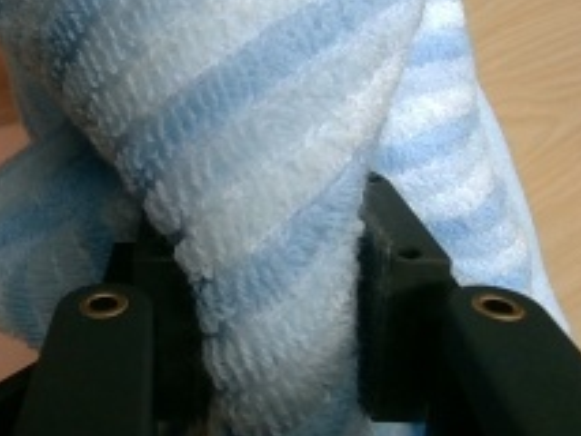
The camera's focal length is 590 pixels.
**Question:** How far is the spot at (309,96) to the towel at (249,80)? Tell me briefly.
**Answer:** Close to 0.01 m.

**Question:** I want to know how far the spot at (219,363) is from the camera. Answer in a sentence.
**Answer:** The depth is 0.08 m.

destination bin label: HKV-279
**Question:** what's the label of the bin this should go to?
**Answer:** it should go to the bin labeled HKV-279.

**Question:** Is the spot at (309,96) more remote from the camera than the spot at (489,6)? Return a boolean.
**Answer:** false

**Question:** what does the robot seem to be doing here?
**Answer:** it seems to be gripping or picking up a striped cloth, maybe to fold or move it.

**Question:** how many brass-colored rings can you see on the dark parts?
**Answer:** two

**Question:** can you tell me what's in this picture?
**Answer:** a fuzzy blue and white striped cloth sits between two dark gripper fingers, with a light wood-look surface behind it.

